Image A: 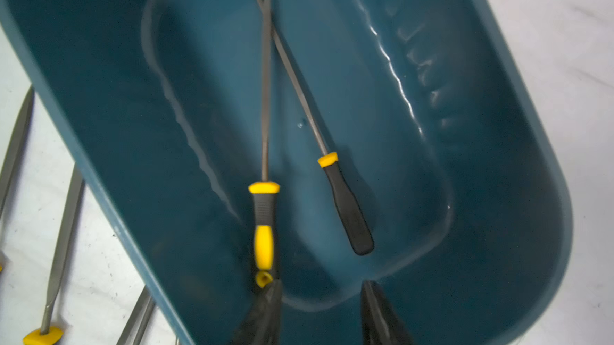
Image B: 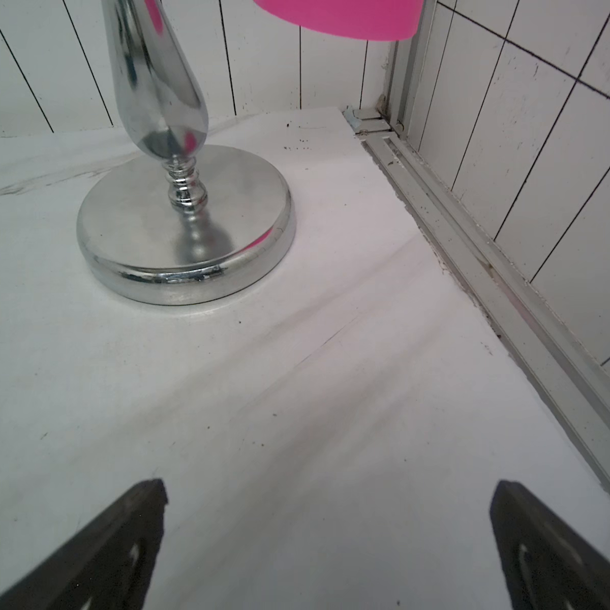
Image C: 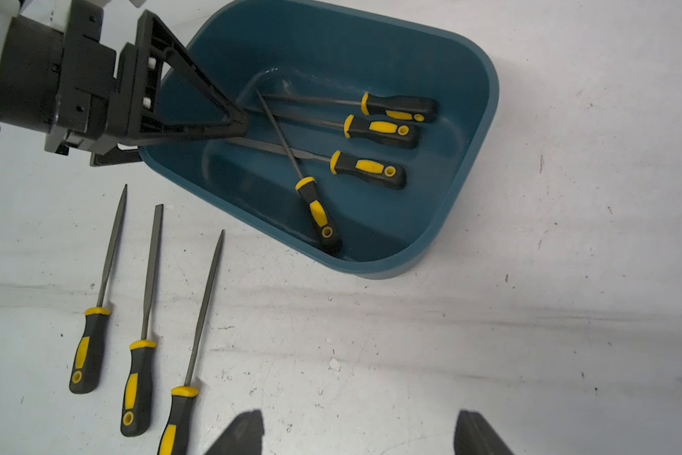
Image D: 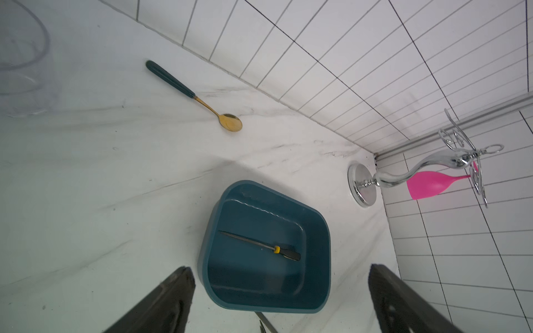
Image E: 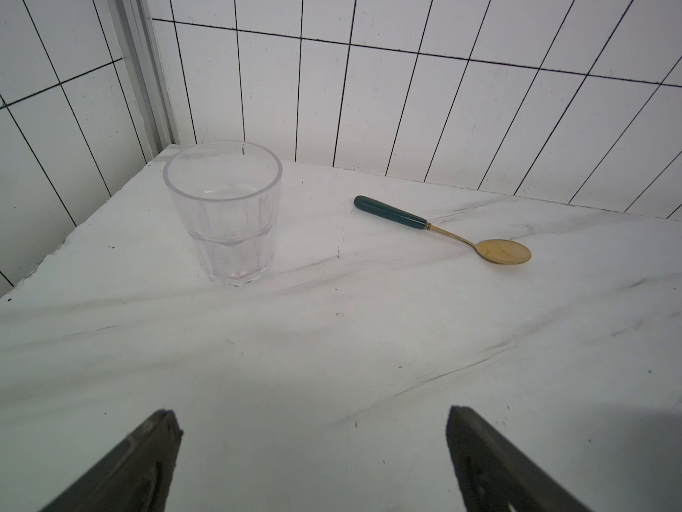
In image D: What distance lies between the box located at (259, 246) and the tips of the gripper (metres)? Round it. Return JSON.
{"answer_m": 0.28}

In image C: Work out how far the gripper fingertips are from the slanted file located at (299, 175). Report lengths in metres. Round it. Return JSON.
{"answer_m": 0.22}

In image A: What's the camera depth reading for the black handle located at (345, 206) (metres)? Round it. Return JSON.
{"answer_m": 0.14}

